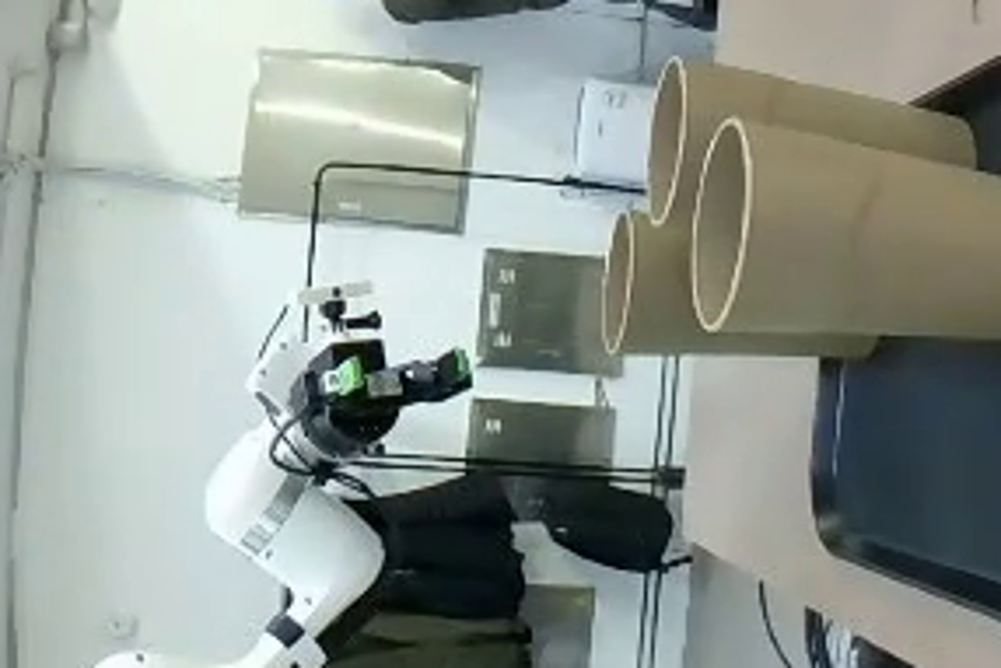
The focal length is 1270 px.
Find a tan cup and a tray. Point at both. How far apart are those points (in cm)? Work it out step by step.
Tan cup: at (824, 236), depth: about 46.5 cm
Tray: at (953, 449), depth: about 63.6 cm
Gap across the image: about 12.0 cm
Depth gap = 63.6 - 46.5 = 17.1 cm
Total distance = sqrt(gap across the image^2 + depth gap^2) = sqrt(12.0^2 + 17.1^2) = 20.9 cm
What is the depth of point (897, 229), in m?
0.471
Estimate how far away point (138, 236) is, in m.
4.223
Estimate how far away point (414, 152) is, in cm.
435.5
